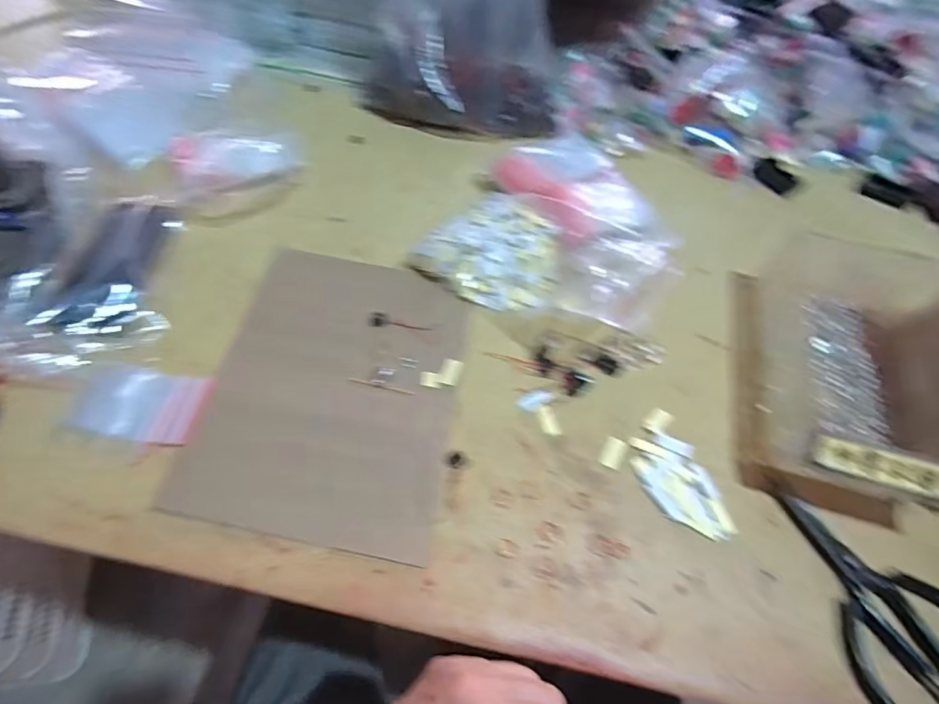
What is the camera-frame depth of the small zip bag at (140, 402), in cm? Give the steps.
Edges: (77, 396), (198, 413)
Real size across the line of sight ≈ 10.0 cm
Apparent size = √((198 − 77)² + (413 − 396)²) = 122 px
Focal length ≈ 500 px
Distance from the camera = focal length × real size ÷ apparent size = 500 × 10.0 ÷ 122 = 41.0 cm
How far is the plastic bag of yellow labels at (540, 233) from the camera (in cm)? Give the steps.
Edges: (489, 175), (644, 323)
Real size across the line of sight ≈ 21.0 cm
Apparent size = √((644 − 489)² + (323 − 175)²) = 214 px
Distance from the camera = focal length × real size ÷ apparent size = 500 × 21.0 ÷ 214 = 49.1 cm
